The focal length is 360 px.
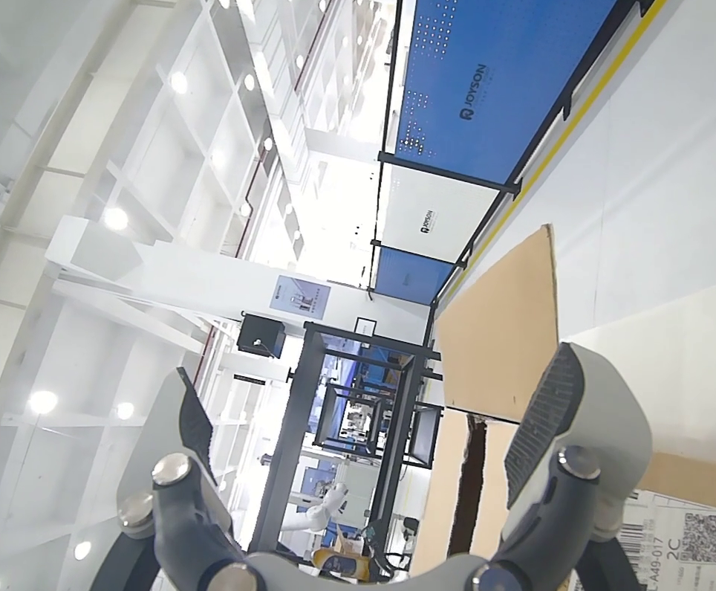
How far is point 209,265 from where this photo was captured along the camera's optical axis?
4.325 metres

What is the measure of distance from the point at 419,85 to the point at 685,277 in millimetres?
1965

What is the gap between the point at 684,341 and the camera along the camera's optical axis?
294 millimetres

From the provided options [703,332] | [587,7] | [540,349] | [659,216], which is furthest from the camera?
[587,7]

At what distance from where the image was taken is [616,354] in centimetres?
38.6

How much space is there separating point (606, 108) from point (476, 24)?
0.826m

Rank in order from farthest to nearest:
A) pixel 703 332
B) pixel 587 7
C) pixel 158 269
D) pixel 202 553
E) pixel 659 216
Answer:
pixel 158 269, pixel 587 7, pixel 659 216, pixel 703 332, pixel 202 553

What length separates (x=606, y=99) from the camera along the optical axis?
1.848 meters

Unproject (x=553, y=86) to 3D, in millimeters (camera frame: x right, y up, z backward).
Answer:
(1172, 1256, -2181)

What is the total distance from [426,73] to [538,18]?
26.83 inches

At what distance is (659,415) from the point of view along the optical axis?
0.299 metres

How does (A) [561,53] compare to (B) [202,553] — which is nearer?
(B) [202,553]

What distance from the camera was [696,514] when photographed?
0.162 metres

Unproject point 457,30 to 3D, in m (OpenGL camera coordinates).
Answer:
(0.533, 1.445, -2.033)

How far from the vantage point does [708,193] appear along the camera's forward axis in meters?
1.021

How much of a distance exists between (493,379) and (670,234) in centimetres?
129.9

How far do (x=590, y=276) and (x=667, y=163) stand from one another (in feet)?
1.736

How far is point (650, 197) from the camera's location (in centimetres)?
130.3

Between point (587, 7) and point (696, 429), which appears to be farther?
point (587, 7)

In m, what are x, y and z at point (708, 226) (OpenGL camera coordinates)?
(1.041, 0.210, -0.990)

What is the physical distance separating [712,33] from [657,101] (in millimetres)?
285

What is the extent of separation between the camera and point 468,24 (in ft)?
6.546

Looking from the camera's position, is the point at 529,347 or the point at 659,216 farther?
the point at 659,216
